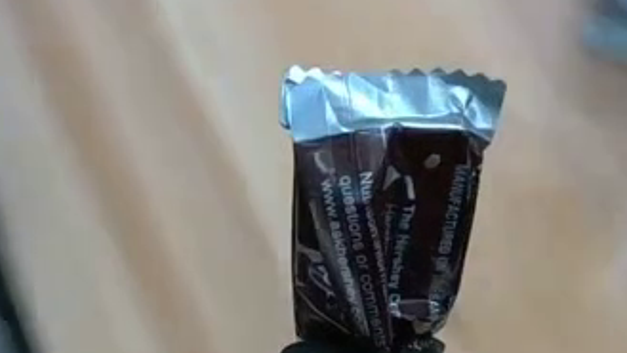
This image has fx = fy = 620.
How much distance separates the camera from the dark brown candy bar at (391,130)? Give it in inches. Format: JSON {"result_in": 3.4}
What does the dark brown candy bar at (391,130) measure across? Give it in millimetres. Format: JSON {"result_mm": 27}
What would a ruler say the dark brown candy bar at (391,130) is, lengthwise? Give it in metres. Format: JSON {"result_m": 0.041}
